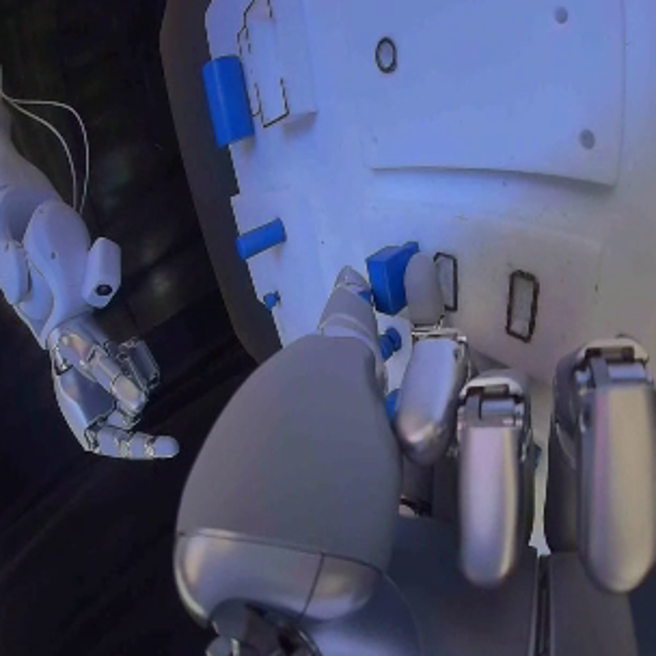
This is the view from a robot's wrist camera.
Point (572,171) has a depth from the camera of 0.064 metres.
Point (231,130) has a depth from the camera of 0.215 metres.
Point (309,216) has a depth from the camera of 0.207 metres.
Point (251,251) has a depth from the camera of 0.217 metres.
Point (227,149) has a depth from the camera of 0.304 metres.
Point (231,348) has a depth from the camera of 1.291 metres.
